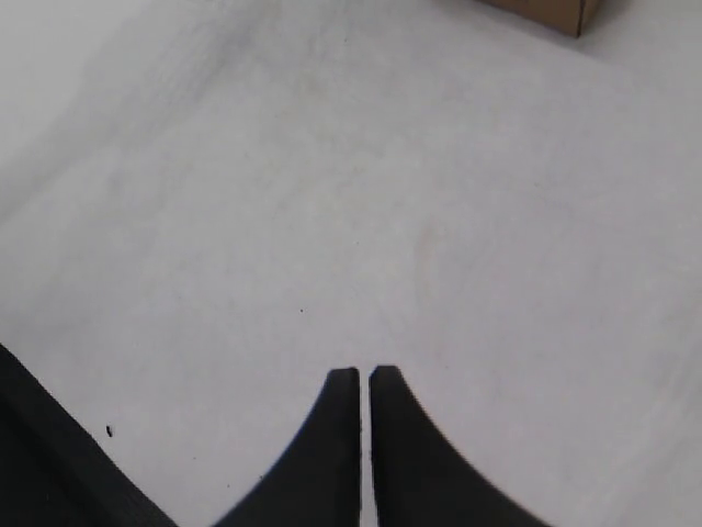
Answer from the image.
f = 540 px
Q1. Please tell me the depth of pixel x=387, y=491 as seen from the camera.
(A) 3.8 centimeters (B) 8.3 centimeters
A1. (B) 8.3 centimeters

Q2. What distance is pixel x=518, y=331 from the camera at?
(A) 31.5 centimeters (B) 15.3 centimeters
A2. (A) 31.5 centimeters

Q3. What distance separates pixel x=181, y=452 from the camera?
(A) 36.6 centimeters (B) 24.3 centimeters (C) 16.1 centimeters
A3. (A) 36.6 centimeters

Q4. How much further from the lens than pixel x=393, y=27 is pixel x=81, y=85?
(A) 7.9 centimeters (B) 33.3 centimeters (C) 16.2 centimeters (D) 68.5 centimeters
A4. (A) 7.9 centimeters

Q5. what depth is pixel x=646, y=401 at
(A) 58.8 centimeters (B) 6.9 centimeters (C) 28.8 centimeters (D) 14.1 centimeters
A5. (C) 28.8 centimeters

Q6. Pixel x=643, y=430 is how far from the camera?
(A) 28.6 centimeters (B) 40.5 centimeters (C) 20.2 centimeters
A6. (A) 28.6 centimeters

